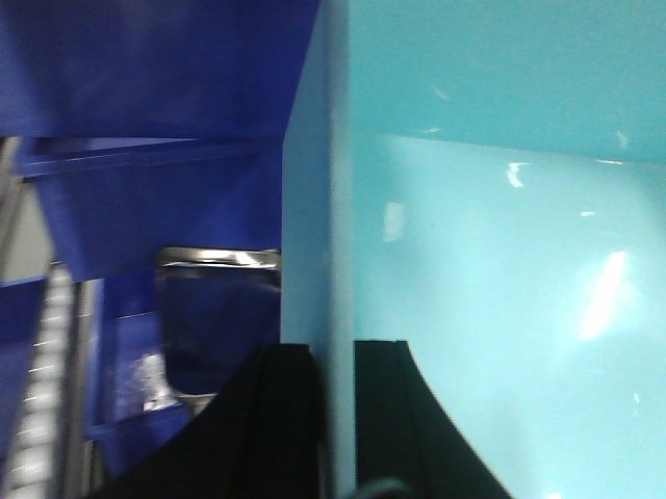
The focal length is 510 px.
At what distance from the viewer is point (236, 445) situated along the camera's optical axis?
0.252 feet

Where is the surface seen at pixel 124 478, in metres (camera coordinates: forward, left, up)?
(0.068, 0.026, -0.033)

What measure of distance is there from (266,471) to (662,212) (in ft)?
0.79

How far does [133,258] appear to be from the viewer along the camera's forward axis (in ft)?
1.95

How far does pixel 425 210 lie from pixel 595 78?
0.320ft

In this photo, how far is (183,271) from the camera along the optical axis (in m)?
0.59

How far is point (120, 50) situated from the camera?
442 mm

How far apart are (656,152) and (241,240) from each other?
459 millimetres

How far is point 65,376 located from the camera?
52.2cm

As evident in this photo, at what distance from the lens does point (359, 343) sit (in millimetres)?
103

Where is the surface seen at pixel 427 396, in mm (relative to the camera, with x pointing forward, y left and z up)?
(90, -19, -30)

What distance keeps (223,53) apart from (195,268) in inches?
9.80

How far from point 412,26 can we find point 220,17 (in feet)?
0.94

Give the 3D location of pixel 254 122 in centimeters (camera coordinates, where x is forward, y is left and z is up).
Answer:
(52.6, 6.7, 10.7)

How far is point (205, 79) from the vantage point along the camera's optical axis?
1.584 feet

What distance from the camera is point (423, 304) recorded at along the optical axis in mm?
213

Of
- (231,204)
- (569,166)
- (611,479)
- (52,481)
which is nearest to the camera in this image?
(611,479)

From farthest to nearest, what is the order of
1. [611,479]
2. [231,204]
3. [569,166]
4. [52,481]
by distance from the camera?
[231,204], [52,481], [569,166], [611,479]

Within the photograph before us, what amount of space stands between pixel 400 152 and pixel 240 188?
356 millimetres

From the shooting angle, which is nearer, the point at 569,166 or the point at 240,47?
the point at 569,166

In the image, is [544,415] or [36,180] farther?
[36,180]

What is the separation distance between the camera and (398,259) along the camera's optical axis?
219mm
